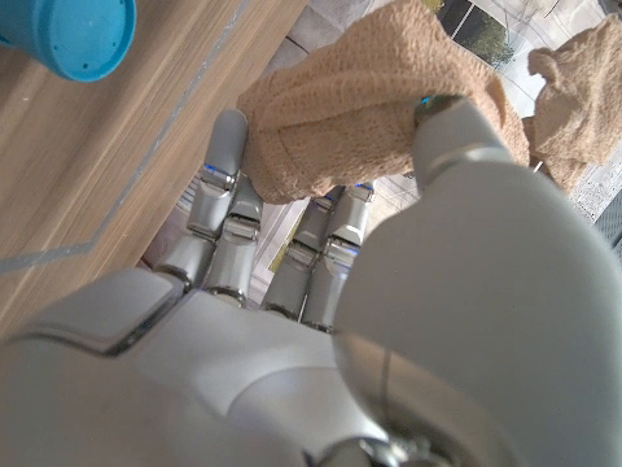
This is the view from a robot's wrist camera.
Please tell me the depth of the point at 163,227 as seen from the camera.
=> I'd say 63.6 cm.
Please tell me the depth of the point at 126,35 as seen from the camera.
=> I'd say 16.8 cm.
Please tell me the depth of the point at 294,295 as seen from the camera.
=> I'd say 12.6 cm.
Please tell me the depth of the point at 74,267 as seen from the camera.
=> I'd say 37.3 cm.
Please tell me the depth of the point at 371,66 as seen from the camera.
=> I'd say 9.5 cm.
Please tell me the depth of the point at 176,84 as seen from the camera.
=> I'd say 34.6 cm.
